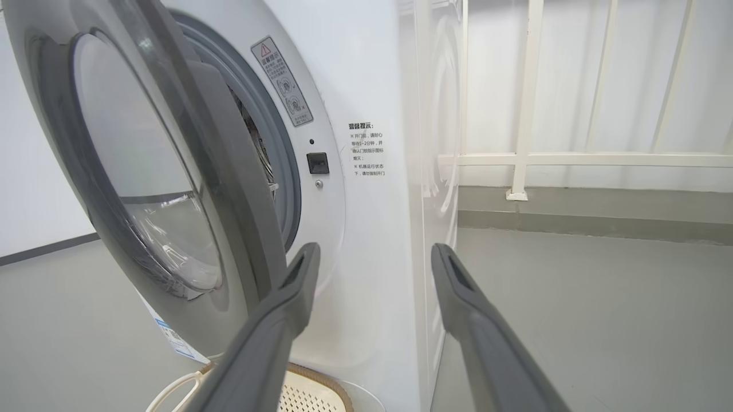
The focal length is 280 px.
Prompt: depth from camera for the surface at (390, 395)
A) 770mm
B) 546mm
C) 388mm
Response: C) 388mm

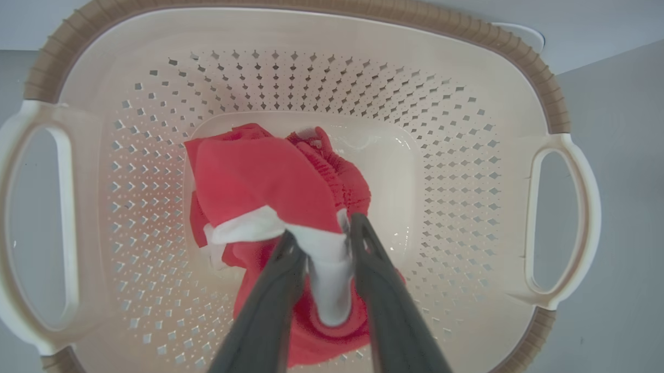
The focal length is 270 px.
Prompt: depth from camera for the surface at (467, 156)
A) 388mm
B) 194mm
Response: B) 194mm

